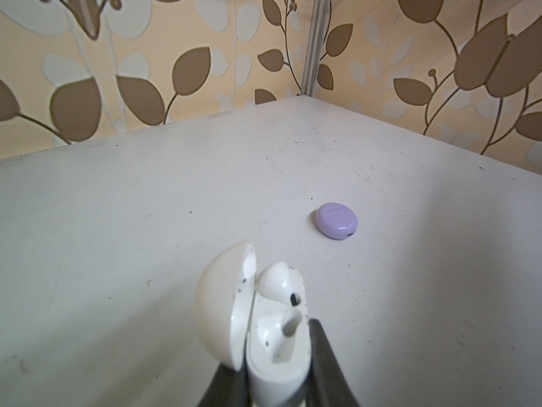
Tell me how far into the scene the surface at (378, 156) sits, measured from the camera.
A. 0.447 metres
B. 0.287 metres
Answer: A. 0.447 metres
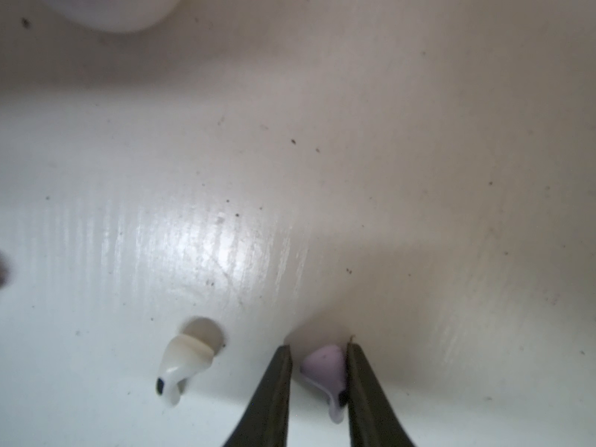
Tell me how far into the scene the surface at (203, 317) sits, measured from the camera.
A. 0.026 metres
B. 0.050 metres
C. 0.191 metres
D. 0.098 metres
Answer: D. 0.098 metres
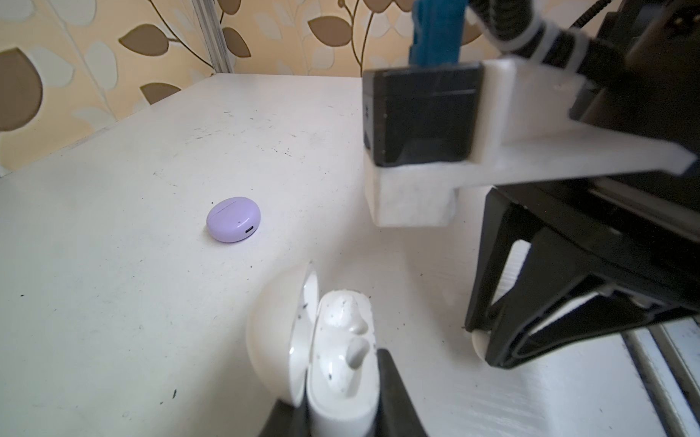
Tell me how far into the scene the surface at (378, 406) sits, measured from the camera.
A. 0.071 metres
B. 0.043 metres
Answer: A. 0.071 metres
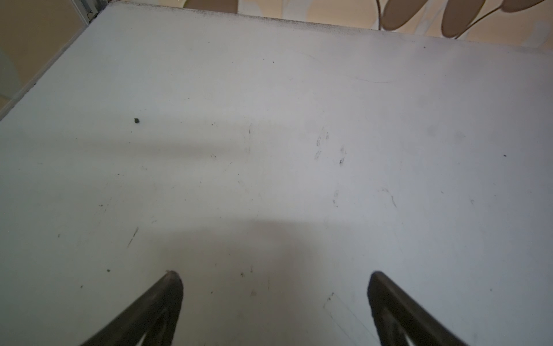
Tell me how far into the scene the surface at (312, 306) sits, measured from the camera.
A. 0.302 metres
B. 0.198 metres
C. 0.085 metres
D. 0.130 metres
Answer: D. 0.130 metres
